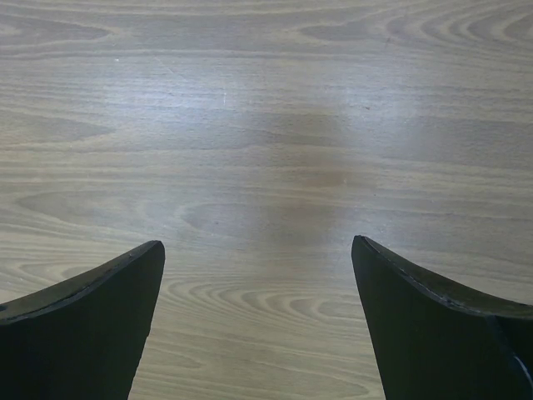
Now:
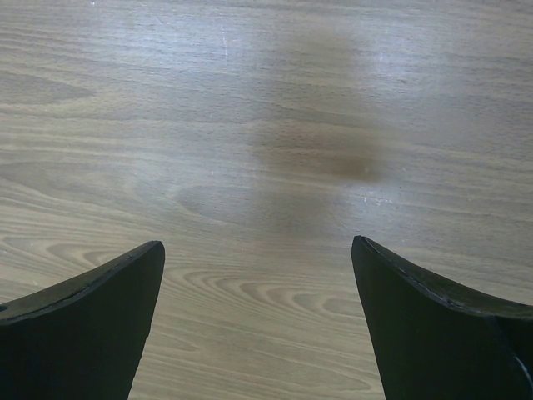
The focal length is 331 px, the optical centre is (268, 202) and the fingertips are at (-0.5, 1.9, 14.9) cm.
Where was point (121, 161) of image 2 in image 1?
[135, 187]
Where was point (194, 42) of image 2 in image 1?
[199, 85]
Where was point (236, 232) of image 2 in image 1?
[236, 245]
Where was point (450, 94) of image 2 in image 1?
[405, 116]
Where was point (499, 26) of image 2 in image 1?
[434, 63]
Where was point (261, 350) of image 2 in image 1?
[263, 361]
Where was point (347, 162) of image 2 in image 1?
[328, 175]
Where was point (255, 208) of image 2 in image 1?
[252, 221]
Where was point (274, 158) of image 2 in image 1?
[267, 176]
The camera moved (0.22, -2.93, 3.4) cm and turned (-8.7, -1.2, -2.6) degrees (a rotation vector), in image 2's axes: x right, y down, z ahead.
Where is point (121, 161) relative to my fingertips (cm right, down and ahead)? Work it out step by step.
Match in image 1: (135, 187)
Lens distortion: small
With the camera's turn undone = (135, 187) rotated by (8.7, 1.2, 2.6) degrees = (142, 130)
Disparity in y = 130 - 161 = -31 px
Pixels from centre = 130 - 202 = -72 px
Depth = (focal length * move down - pixels from centre * move ahead) / disparity = (331 * (-2.93) - (-72) * 3.4) / (-31) = (-969.83 - (-244.8)) / (-31) = -725.03 / (-31) = 23.4 cm
Right of the camera = (x - centre x) * depth / focal length = (121 - 268) * 23.4 / 331 = -10.4 cm
Down from the camera = (y - centre y) * depth / focal length = (161 - 202) * 23.4 / 331 = -2.9 cm
From the fingertips = (right, down, depth) - fingertips = (-10.4, -2.9, 23.4) - (-0.5, 1.9, 14.9) = (-9.9, -4.8, 8.5) cm
Between the fingers? no
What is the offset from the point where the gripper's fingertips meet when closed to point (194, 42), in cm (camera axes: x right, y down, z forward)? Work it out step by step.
Match in image 1: (199, 85)
Lens distortion: small, but the parallax is too slight for a reliable depth
Depth by eye: about 19.7 cm
Right of the camera: about -4.4 cm
Down from the camera: about -9.7 cm
From the fingertips = (right, down, depth) - fingertips = (-4.4, -9.7, 19.7) - (-0.5, 1.9, 14.9) = (-3.9, -11.6, 4.8) cm
Between the fingers? no
